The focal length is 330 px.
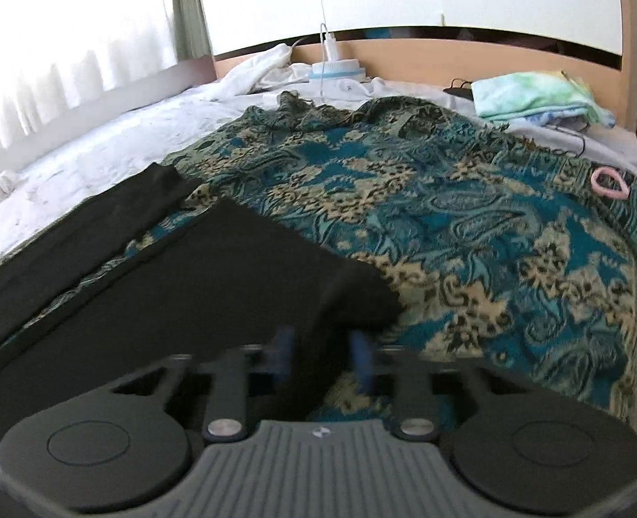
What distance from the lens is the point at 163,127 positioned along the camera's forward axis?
2.235ft

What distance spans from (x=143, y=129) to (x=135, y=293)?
721 millimetres

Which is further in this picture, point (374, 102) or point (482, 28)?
point (482, 28)

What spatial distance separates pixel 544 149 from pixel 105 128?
4.520ft

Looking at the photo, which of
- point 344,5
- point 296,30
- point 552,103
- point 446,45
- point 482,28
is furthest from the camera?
point 296,30

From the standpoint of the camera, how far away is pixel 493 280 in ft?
0.569

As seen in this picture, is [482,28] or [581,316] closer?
[581,316]

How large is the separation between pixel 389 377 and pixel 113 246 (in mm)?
305

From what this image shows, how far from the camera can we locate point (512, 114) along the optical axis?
363 mm

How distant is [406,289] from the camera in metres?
0.182

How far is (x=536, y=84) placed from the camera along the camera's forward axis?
0.340 meters

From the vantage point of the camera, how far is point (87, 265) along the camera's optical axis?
0.265 meters

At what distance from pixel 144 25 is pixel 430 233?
1.671 metres

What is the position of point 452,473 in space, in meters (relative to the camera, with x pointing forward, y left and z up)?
(0.043, -0.022, -0.036)

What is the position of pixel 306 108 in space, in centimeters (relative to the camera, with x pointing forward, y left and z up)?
(47.1, 1.9, 23.2)

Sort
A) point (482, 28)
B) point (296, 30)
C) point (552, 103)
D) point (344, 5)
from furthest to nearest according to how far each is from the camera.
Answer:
point (296, 30)
point (344, 5)
point (482, 28)
point (552, 103)

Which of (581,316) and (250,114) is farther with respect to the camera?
(250,114)

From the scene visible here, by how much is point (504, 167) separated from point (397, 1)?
59.4 centimetres

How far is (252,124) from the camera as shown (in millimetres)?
497

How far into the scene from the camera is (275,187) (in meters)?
0.311

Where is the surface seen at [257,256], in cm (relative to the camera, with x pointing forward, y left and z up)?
(22.7, 4.2, 0.2)

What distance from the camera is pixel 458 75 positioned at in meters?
0.594

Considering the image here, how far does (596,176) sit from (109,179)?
0.689 m
